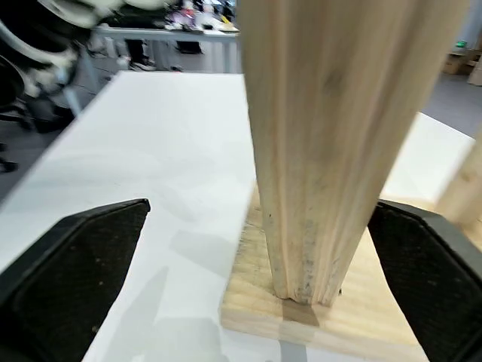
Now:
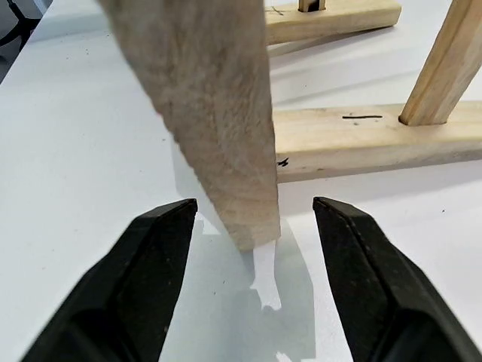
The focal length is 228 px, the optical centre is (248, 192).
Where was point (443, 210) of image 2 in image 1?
out of view
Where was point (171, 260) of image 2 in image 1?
on the gripper
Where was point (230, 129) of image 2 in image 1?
moved
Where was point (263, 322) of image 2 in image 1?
out of view
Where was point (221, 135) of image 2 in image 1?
moved
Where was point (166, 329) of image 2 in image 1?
on the gripper
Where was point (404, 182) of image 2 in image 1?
out of view
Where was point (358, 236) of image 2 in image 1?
on the gripper
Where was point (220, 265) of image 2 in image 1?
out of view
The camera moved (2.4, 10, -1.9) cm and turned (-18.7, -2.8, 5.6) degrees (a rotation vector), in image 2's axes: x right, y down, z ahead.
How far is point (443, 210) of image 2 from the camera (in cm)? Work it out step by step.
In image 1: out of view, so can't triangulate
Depth: about 13.5 cm
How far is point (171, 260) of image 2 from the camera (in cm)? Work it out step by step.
In image 1: it moves with the camera, so can't triangulate
Depth: about 7.8 cm
